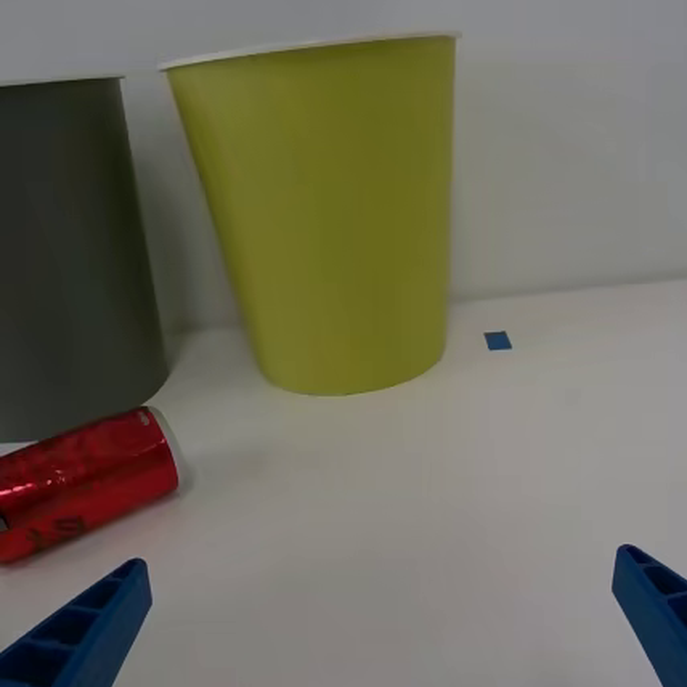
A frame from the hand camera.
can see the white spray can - No
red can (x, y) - (73,483)
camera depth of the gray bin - 0.405m
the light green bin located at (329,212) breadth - 0.167m
